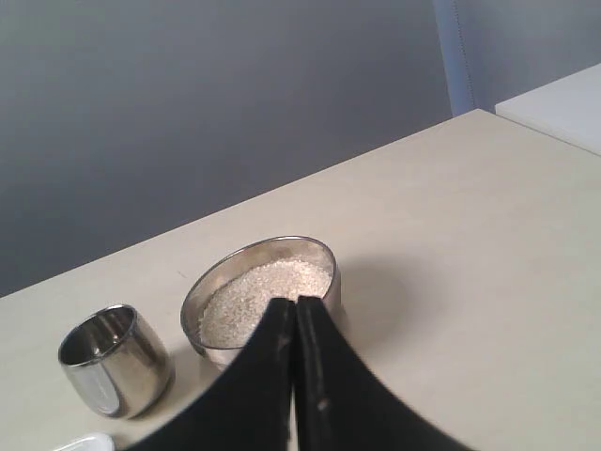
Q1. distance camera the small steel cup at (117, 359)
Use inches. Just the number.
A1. 14.2

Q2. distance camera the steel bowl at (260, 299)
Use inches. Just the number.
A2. 16.4

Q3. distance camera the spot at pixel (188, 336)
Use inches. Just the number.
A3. 14.2

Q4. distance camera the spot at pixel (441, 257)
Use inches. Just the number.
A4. 17.3

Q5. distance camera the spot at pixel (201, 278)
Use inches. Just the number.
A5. 16.5

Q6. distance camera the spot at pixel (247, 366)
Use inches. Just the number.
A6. 3.2

